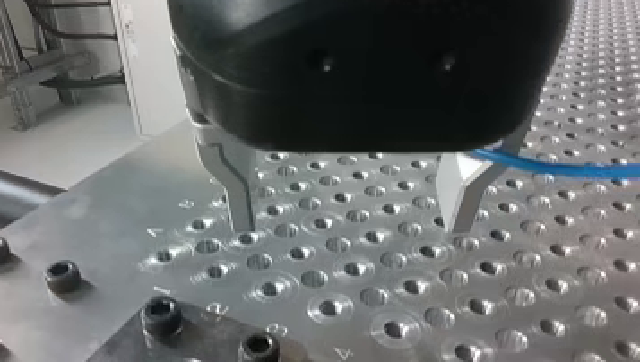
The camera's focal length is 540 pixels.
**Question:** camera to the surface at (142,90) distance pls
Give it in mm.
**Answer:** Approximately 1651 mm.

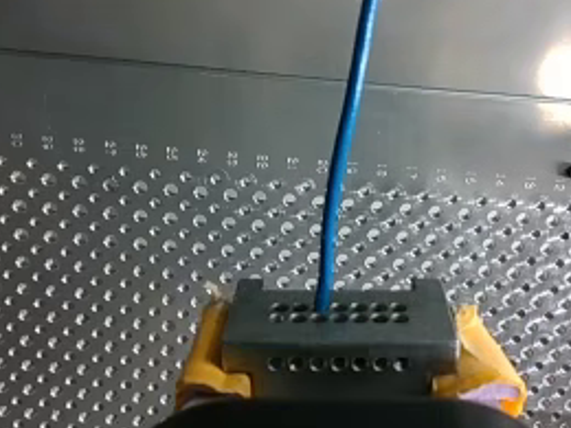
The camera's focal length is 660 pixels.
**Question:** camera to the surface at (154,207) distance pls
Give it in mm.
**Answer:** Approximately 455 mm.

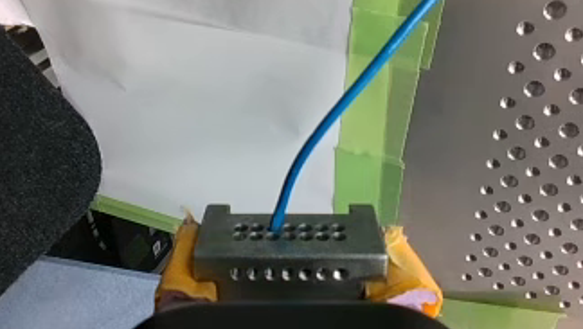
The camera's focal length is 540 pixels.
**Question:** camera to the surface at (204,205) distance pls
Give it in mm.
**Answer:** Approximately 436 mm.

